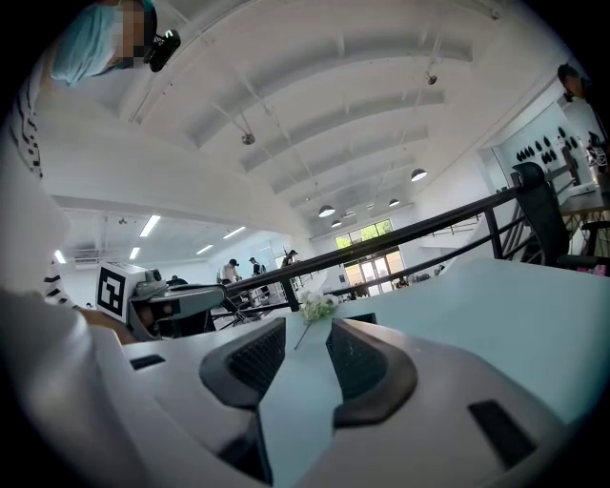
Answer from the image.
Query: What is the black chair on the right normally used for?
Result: It's for sitting on, usually while working at a desk.
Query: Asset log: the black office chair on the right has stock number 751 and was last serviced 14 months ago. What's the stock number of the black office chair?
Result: Its stock number is 751.
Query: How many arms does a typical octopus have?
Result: Eight arms.
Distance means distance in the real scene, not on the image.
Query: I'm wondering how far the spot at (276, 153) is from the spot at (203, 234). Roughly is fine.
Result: 15 ft
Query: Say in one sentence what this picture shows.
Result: A fisheye view over a gripper's two dark jaws, with a small white flower on a pale table between them and a bright, high-ceilinged room with several people behind.
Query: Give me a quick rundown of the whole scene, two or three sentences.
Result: It's a large white indoor space with a curved, ribbed ceiling, hanging lamps and a bright window area at the far end. In front, a gripper with dark jaws points at a small white flower on a pale tabletop, and a black railing runs behind the table. A person in a face mask is at the upper left, others are further back, and there's a black office chair on the right.
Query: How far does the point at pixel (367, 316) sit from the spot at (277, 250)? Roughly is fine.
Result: 20 ft
